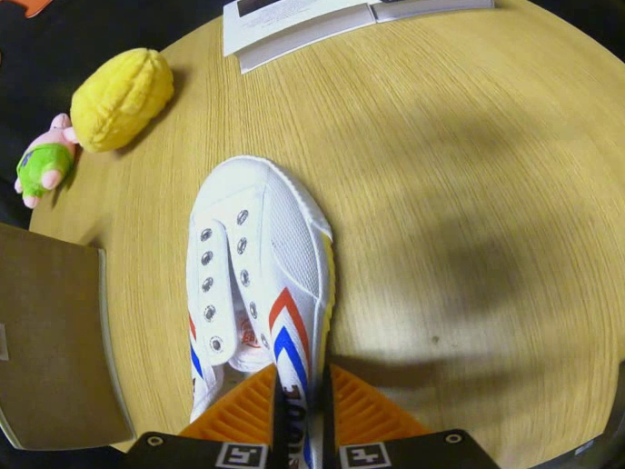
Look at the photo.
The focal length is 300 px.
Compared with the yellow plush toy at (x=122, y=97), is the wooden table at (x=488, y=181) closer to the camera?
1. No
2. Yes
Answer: 2
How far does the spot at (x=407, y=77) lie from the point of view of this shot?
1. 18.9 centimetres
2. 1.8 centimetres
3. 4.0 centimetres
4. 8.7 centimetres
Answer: 1
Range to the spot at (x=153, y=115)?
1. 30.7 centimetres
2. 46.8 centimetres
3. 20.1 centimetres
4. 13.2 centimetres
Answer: 1
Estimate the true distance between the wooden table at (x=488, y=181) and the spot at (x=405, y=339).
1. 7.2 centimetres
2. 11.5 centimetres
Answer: 2
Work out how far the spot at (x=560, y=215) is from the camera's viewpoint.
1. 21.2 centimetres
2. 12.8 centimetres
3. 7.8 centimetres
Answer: 2
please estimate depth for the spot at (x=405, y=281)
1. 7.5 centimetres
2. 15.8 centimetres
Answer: 2
